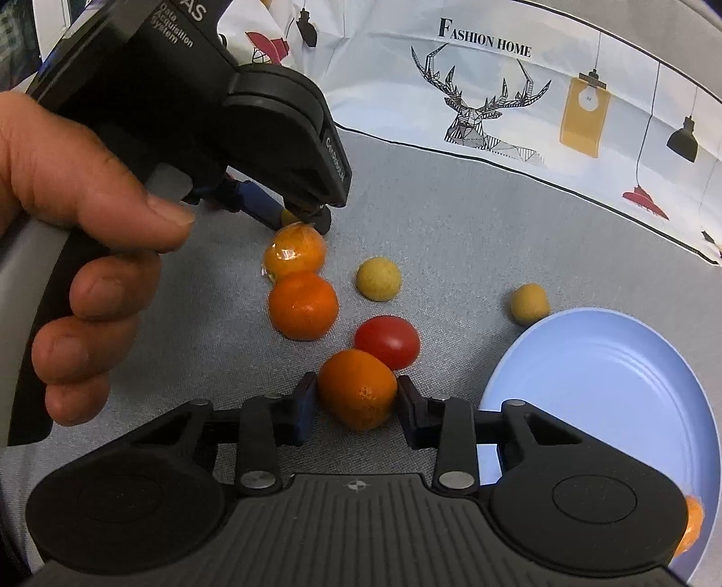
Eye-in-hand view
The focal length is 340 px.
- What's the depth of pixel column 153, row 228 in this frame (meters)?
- I'd estimate 0.080 m.
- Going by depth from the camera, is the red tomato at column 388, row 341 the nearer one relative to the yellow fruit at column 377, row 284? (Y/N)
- Y.
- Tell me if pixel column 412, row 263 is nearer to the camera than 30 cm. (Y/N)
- Y.
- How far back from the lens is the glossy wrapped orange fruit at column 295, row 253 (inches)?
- 7.6 in from the camera.
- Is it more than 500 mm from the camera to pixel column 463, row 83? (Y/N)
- N.
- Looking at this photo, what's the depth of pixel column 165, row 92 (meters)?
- I'd estimate 0.070 m.
